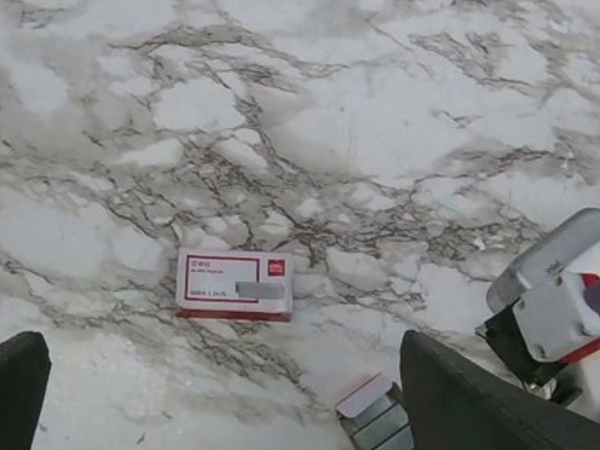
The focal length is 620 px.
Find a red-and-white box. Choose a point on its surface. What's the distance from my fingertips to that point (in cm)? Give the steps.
Where the fingertips would meet: at (221, 346), depth ≈ 14.9 cm
Red-and-white box: at (231, 282), depth ≈ 35.9 cm
Ahead = object depth - fingertip depth = 35.9 - 14.9 = 21.0 cm
Right of the fingertips ≈ -0.5 cm
Down from the fingertips ≈ -1.0 cm
Straight-line distance = sqrt(ahead^2 + right^2 + down^2) = sqrt(21.0^2 + (-0.5)^2 + (-1.0)^2) = 21.0 cm
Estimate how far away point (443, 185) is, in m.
0.403
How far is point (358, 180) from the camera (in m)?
0.398
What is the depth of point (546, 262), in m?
0.173
